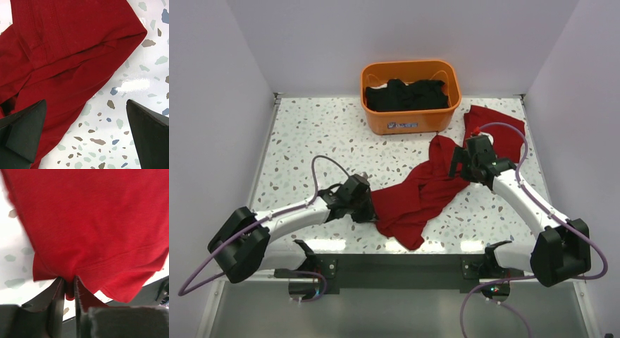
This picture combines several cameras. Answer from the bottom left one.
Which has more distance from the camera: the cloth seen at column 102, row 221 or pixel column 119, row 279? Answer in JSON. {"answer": "pixel column 119, row 279"}
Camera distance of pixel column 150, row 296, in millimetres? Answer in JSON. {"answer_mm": 370}
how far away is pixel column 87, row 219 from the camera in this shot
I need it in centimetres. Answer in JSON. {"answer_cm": 13.9}
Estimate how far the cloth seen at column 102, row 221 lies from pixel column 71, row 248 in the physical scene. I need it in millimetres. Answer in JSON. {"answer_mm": 45}
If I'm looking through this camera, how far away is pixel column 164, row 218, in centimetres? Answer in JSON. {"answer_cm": 18.3}
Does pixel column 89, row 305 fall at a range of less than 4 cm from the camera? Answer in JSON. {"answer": false}
